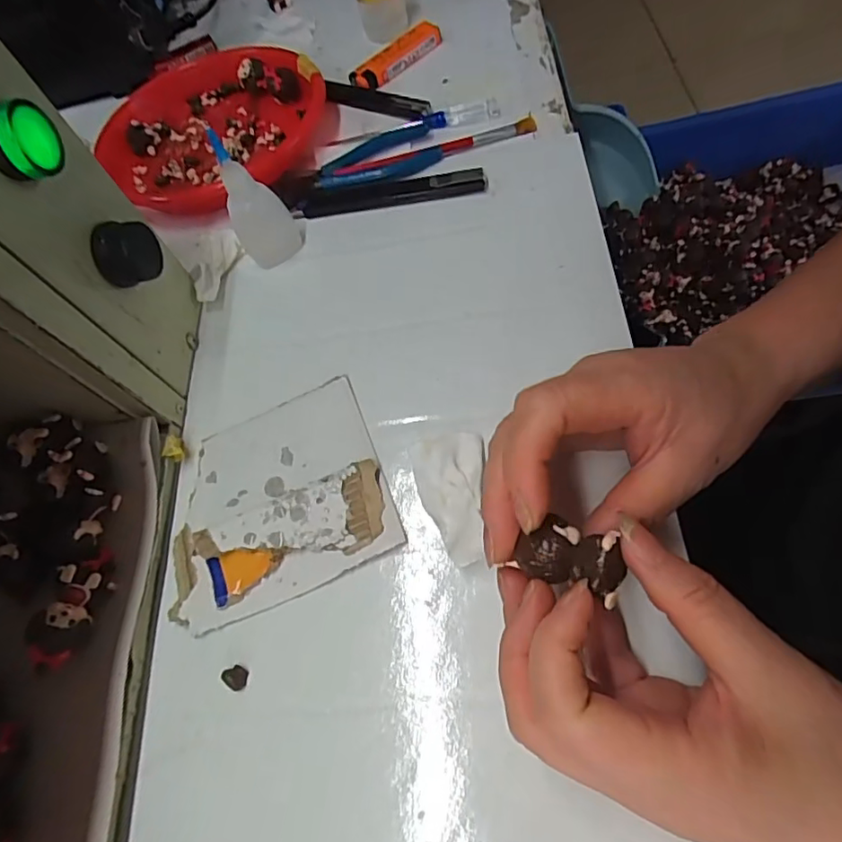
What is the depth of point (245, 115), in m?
0.410
